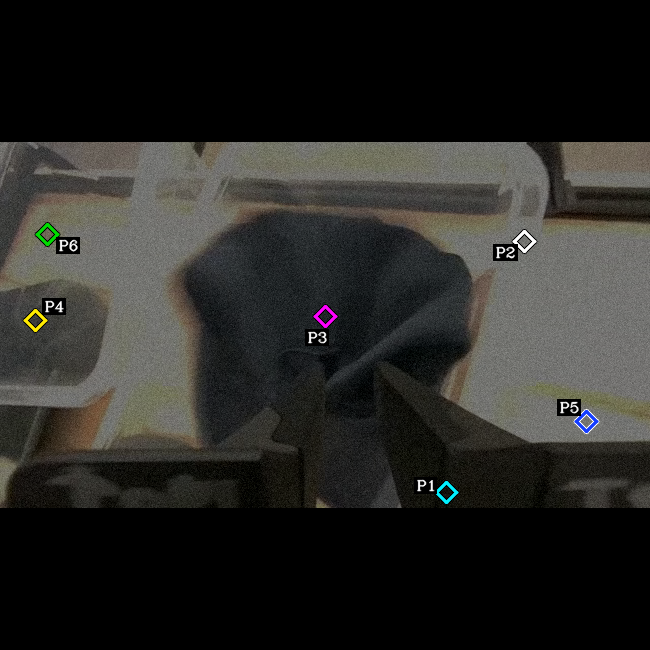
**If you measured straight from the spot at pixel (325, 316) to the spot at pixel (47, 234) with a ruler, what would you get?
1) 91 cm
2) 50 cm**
2

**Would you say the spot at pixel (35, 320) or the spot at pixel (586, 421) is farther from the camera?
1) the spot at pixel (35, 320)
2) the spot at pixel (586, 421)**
1

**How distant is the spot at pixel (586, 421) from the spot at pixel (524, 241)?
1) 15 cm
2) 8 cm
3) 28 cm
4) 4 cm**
1

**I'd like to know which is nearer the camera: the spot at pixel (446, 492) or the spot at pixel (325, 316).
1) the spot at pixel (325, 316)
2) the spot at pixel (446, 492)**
2

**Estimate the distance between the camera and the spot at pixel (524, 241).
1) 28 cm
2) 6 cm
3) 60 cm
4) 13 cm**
1

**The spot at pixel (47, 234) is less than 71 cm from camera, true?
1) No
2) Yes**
2

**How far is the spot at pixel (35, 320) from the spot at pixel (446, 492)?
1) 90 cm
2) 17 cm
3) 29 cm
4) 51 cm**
4

